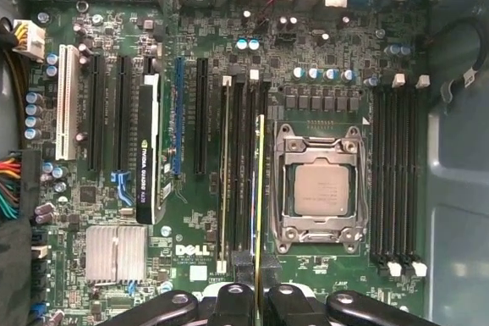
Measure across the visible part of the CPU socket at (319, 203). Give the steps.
Real size: about 8.3 cm
Edge pixels: (319, 137), (319, 242)
Apparent size = 242 - 137 = 105 px
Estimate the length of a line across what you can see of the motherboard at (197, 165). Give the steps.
Real size: about 30.3 cm
Edge pixels: (42, 169), (424, 161)
Apparent size = sqrt((424 - 42)^2 + (169 - 161)^2) = 382 px
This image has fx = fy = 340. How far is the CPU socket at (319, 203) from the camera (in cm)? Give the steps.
Distance = focal length * real size / apparent size = 340 * 8.3 / 105 = 26.9 cm
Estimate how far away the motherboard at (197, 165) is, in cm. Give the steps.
Distance = focal length * real size / apparent size = 340 * 30.3 / 382 = 27.0 cm
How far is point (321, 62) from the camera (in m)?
0.273
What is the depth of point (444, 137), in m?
0.264
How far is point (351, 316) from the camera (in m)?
0.101
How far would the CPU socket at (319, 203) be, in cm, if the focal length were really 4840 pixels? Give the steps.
Distance = focal length * real size / apparent size = 4840 * 8.3 / 105 = 382.6 cm
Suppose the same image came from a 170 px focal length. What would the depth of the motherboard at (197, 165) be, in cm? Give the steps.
Distance = focal length * real size / apparent size = 170 * 30.3 / 382 = 13.5 cm
